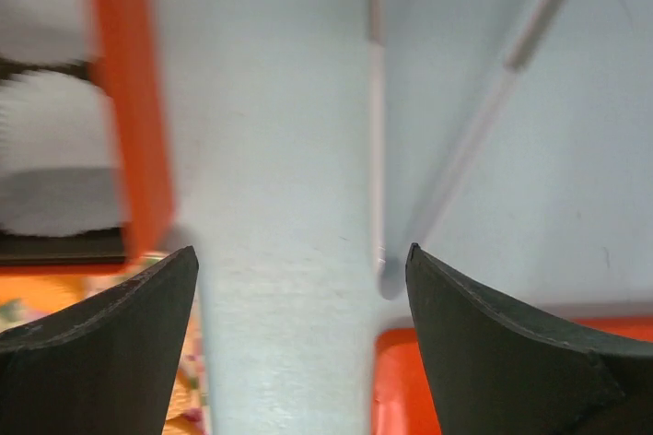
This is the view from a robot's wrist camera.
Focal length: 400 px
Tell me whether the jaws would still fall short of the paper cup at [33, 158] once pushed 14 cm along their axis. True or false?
False.
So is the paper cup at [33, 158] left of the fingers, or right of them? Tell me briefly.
It's left for the paper cup at [33, 158].
